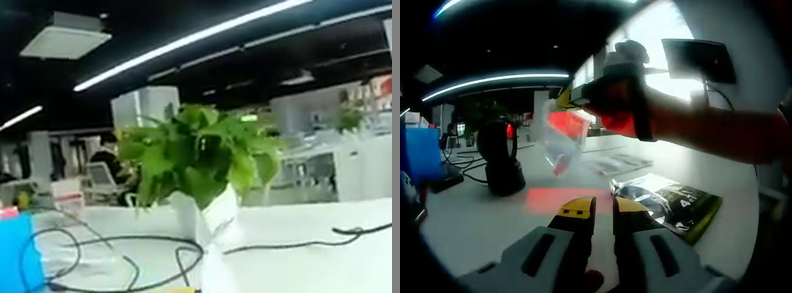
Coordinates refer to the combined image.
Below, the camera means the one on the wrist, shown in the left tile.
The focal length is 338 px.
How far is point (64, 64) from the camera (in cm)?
452.7
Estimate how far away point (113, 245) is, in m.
0.794
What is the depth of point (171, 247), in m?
0.725
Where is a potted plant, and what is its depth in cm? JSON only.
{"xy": [197, 156], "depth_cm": 67.6}
